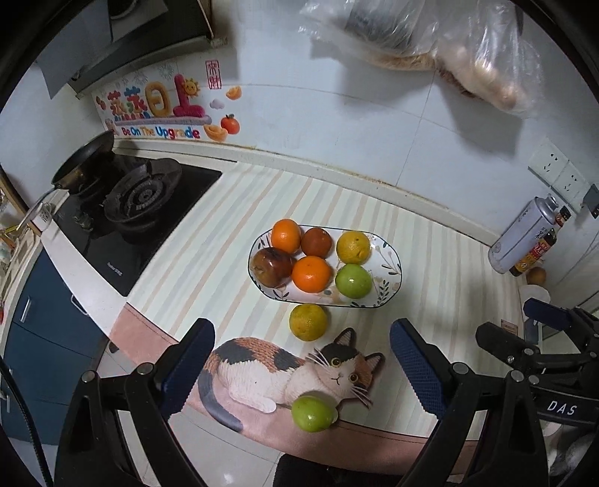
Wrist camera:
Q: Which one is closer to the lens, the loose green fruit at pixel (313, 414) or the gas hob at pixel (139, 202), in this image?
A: The loose green fruit
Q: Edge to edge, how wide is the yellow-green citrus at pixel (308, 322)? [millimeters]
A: About 60 millimeters
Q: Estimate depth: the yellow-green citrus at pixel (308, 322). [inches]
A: About 13 inches
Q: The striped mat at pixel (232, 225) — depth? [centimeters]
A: About 48 centimeters
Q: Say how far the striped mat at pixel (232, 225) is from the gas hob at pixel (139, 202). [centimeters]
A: About 30 centimeters
